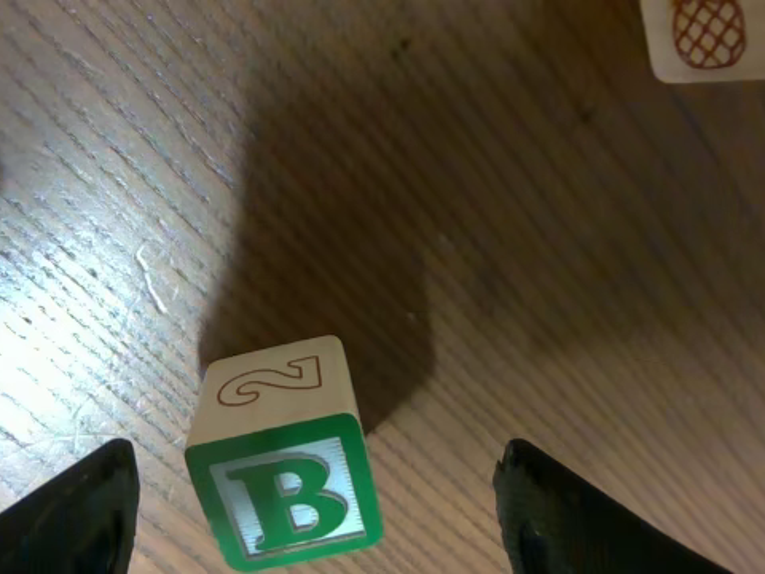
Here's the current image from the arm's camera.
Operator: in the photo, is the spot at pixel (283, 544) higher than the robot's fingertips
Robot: no
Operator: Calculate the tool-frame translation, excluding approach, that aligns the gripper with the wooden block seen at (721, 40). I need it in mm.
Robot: 66 mm right; 72 mm up
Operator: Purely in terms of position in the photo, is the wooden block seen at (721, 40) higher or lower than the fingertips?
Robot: higher
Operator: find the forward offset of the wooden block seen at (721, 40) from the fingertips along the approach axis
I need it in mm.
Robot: ~20 mm
